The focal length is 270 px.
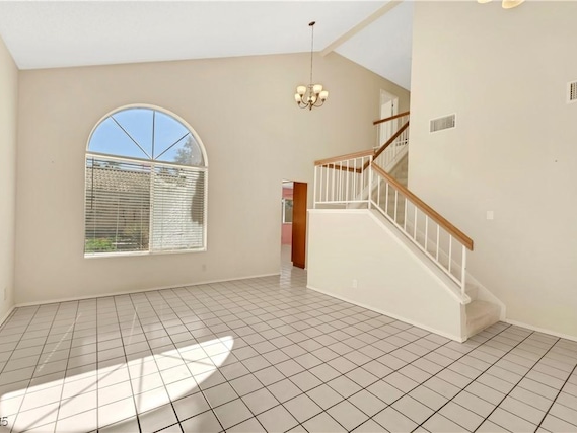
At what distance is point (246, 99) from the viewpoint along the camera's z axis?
5668 millimetres

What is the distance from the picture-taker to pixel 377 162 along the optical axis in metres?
6.59

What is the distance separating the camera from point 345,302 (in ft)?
14.3

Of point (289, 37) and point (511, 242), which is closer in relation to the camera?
point (511, 242)

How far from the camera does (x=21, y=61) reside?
3.38 meters

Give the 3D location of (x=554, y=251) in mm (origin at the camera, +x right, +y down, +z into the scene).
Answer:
(3234, 433, 3503)

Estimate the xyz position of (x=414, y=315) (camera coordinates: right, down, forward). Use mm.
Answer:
(1586, 1263, 3548)

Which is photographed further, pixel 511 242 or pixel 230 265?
pixel 230 265

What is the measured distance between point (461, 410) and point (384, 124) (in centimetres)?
755

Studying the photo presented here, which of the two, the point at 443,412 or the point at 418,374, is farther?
the point at 418,374

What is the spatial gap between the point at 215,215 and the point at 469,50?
5.00m

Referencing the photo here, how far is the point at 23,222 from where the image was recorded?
3634mm

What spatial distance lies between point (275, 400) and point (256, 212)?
417cm

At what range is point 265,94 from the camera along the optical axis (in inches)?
233

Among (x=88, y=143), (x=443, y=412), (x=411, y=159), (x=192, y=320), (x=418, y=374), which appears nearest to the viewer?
(x=443, y=412)

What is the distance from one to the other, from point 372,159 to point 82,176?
14.4 ft

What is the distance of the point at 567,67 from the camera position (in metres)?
3.44

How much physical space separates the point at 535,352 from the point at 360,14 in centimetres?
612

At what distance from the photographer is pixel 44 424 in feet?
5.46

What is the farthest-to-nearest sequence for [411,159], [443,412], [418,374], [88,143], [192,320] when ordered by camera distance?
[411,159], [88,143], [192,320], [418,374], [443,412]

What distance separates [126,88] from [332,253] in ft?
14.3

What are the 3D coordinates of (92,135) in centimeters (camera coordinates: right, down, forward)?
(-309, -128, 413)

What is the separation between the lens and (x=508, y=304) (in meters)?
3.86
